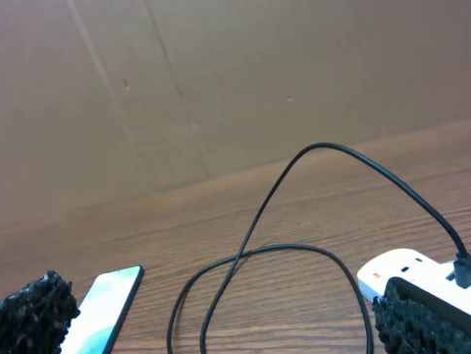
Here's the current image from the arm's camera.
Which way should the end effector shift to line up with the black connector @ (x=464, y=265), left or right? right
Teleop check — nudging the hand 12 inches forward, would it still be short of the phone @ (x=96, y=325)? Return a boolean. false
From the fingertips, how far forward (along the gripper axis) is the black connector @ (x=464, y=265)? 3.8 inches
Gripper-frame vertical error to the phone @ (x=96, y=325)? down: 9.5 inches
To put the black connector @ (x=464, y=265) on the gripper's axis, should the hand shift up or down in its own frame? down
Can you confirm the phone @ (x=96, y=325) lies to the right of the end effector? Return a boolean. false
